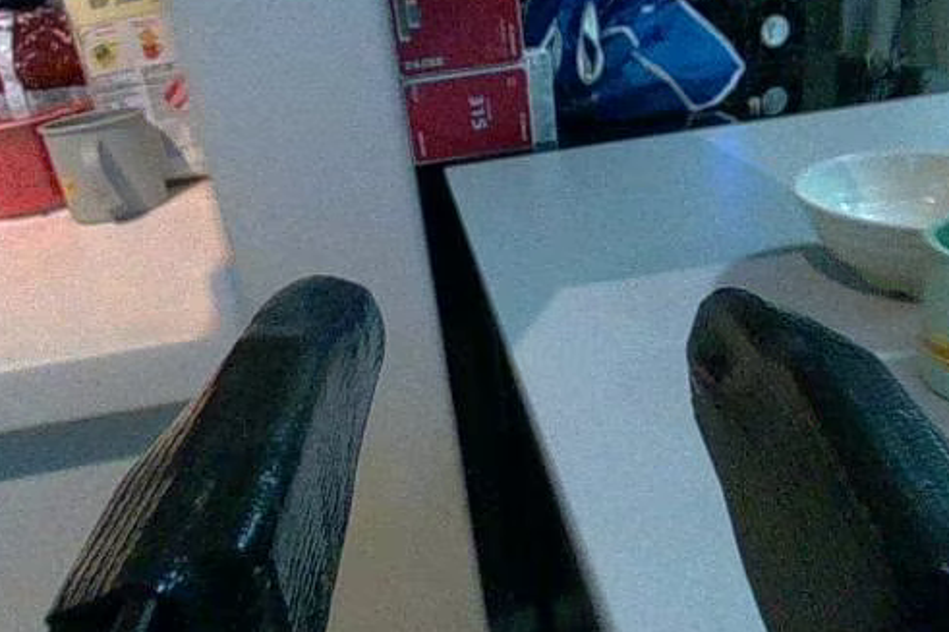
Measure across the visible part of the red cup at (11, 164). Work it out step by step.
Actual size ≈ 8.3 cm
Opposite edges: (3, 121), (21, 214)
Size in the image = √((21 - 3)² + (214 - 121)²) = 95 px
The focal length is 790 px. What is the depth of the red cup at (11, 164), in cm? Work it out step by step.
Distance from the camera = focal length · actual size / size in the image = 790 · 8.3 / 95 = 69.0 cm
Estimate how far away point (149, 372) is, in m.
0.419
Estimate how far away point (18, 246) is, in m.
0.613
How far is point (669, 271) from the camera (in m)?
0.578
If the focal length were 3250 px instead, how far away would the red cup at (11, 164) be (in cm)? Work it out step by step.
Distance from the camera = focal length · actual size / size in the image = 3250 · 8.3 / 95 = 283.9 cm
